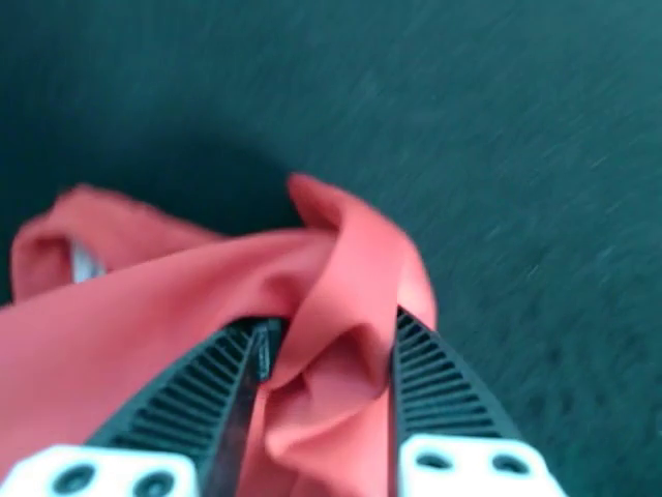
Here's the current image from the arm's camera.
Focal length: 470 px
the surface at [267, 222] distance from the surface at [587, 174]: 11 cm.
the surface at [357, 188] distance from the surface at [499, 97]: 6 cm.
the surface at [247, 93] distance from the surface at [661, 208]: 14 cm.
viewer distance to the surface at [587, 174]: 14 cm.
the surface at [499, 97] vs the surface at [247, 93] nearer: The surface at [499, 97].
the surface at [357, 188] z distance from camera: 17 cm.
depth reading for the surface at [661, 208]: 14 cm.
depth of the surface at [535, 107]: 15 cm.
